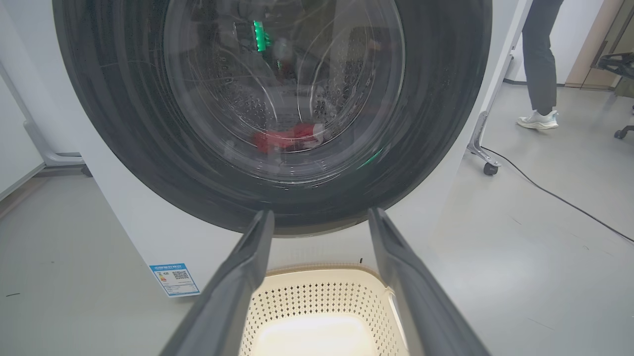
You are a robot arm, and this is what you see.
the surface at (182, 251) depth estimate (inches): 16.0
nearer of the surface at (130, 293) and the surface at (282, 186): surface at (282, 186)
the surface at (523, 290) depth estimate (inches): 24.5
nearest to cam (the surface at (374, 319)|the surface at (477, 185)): surface at (374, 319)
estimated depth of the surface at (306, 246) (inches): 16.7
